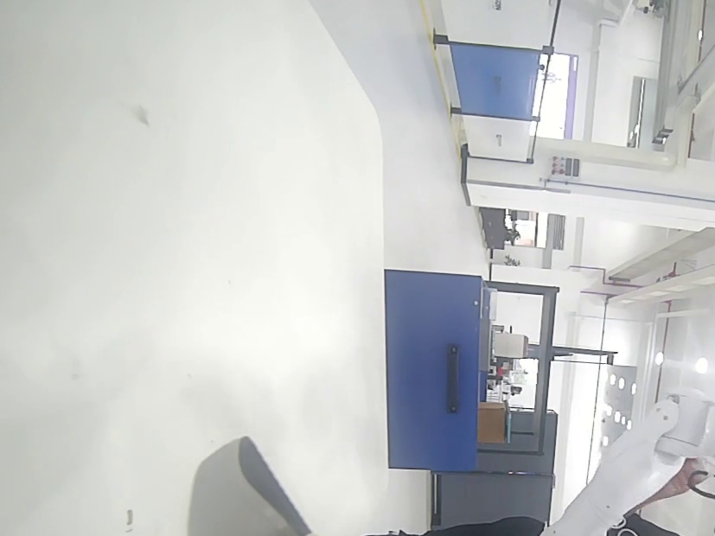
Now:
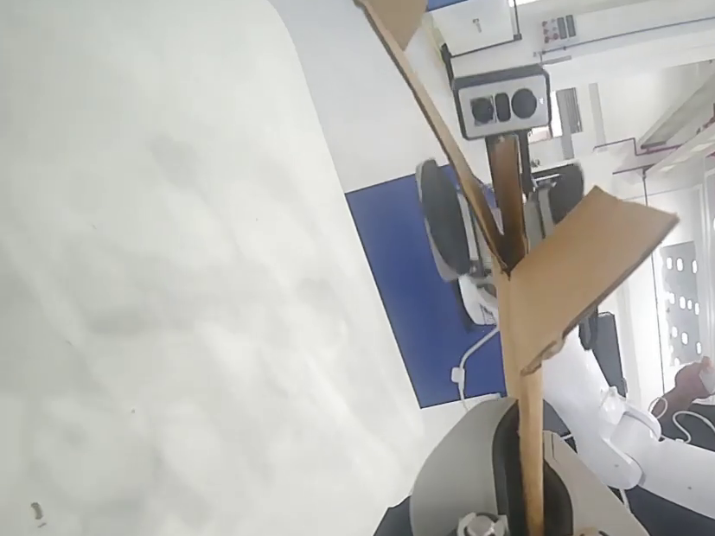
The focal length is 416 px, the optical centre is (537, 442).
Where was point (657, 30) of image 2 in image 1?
[644, 194]
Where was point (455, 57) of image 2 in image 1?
[472, 157]
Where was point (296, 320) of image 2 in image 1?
[331, 383]
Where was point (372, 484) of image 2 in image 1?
out of view
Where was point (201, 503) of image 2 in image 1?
hidden
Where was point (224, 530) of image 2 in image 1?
out of view
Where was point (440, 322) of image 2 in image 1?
[427, 399]
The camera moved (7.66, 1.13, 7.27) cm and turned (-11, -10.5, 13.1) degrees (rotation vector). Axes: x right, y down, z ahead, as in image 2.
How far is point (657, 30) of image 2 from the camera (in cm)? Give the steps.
Match in image 1: (644, 194)
Lens distortion: too large to triangulate
Depth ≈ 432.0 cm
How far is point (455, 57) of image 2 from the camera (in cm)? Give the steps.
Match in image 1: (472, 157)
Lens distortion: too large to triangulate
Depth ≈ 485.7 cm
